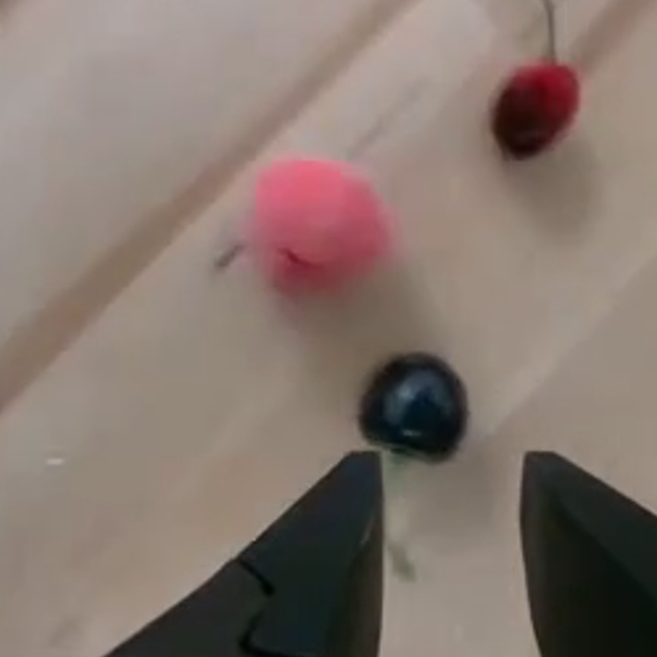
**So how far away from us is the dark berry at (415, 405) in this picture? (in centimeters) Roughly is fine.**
It's about 19 centimeters away.

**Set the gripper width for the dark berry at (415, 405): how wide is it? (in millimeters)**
Probably around 23 millimeters.

